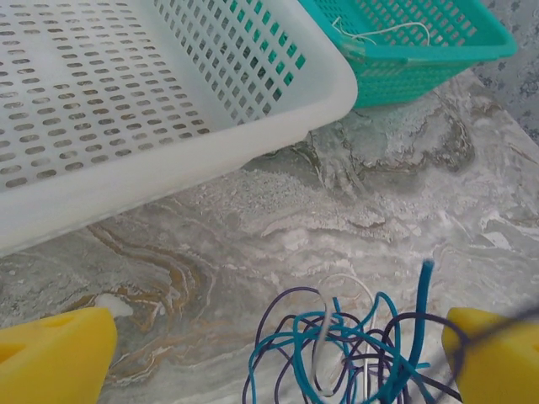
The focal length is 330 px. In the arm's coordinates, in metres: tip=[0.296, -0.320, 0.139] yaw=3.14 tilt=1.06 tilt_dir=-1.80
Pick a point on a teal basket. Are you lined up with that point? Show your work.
Teal basket: pixel (386, 77)
Spot straight below the gripper: (200, 370)
Error right in the picture ≈ 0.120 m
Error up in the picture ≈ 0.226 m
Picture right, in the arm's axes = (cos(yaw), sin(yaw)) = (cos(3.14), sin(3.14)) = (-1.000, 0.002)
Picture up, in the arm's axes = (-sin(yaw), cos(yaw)) = (-0.002, -1.000)
Move = error right × picture right + error up × picture up = 0.120 × (-1.000, 0.002) + 0.226 × (-0.002, -1.000) = (-0.120, -0.226) m
New position = tip + move = (0.296, -0.320) + (-0.120, -0.226) = (0.176, -0.546) m
Length of the move = √((-0.120)² + (-0.226)²) = 0.256 m
Lined up (within 0.02 m)? 0.256 ≥ 0.02, so no
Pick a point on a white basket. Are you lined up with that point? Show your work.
White basket: pixel (136, 100)
Spot straight below the gripper: (200, 370)
Error right in the picture ≈ -0.074 m
Error up in the picture ≈ 0.180 m
Picture right, in the arm's axes = (cos(yaw), sin(yaw)) = (cos(3.14), sin(3.14)) = (-1.000, 0.002)
Picture up, in the arm's axes = (-sin(yaw), cos(yaw)) = (-0.002, -1.000)
Move = error right × picture right + error up × picture up = -0.074 × (-1.000, 0.002) + 0.180 × (-0.002, -1.000) = (0.074, -0.180) m
New position = tip + move = (0.296, -0.320) + (0.074, -0.180) = (0.370, -0.500) m
Length of the move = √(0.074² + (-0.180)²) = 0.195 m
Lined up (within 0.02 m)? 0.195 ≥ 0.02, so no
